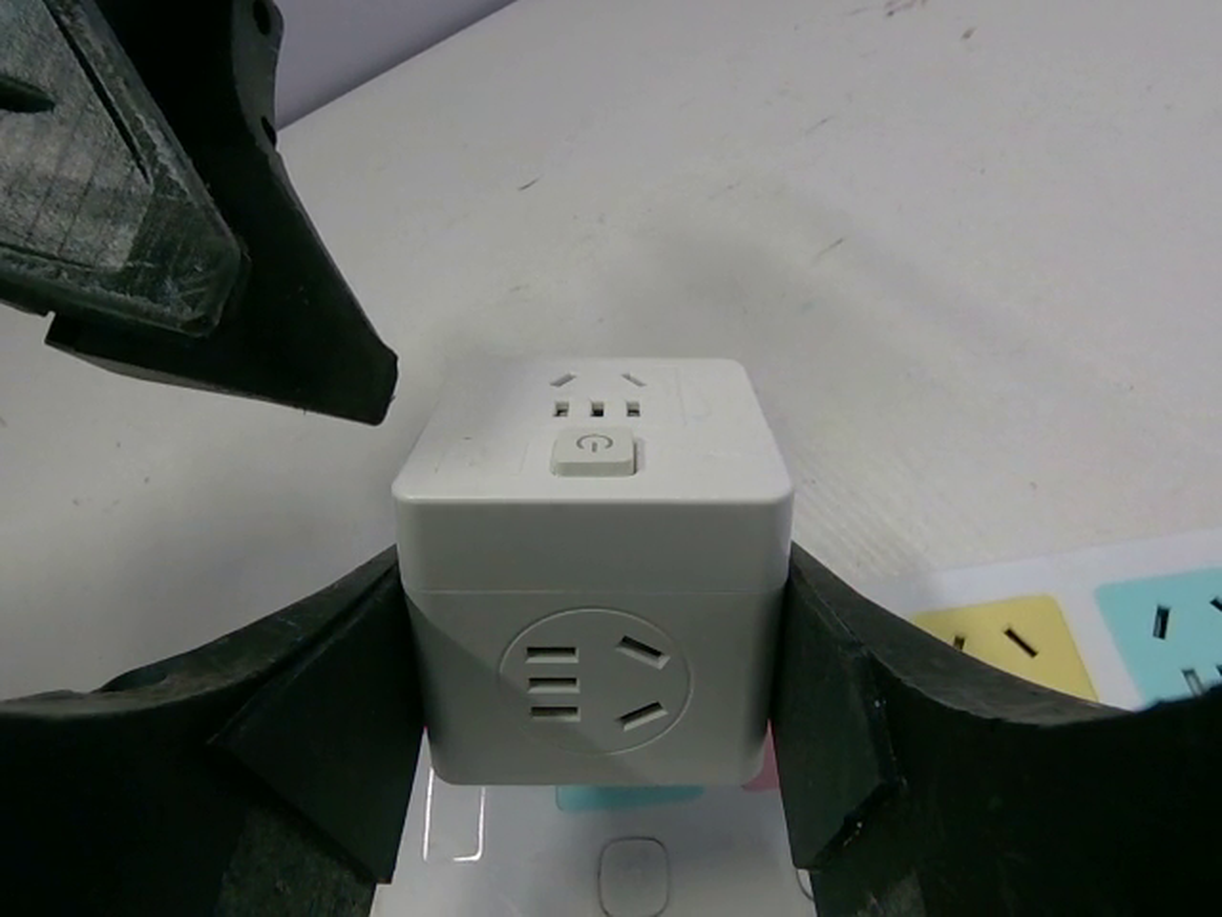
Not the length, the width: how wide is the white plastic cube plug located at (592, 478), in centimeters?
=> 5.7
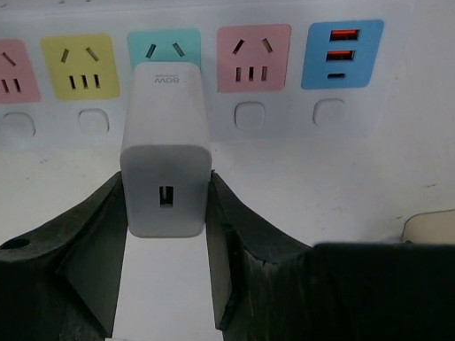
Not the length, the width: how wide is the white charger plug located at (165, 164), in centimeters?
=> 2.9
